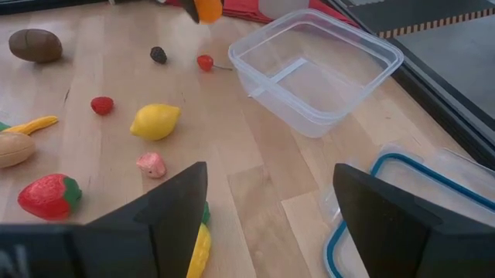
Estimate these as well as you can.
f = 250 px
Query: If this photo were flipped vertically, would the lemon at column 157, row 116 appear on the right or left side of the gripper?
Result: left
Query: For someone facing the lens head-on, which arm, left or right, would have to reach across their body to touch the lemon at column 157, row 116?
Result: left
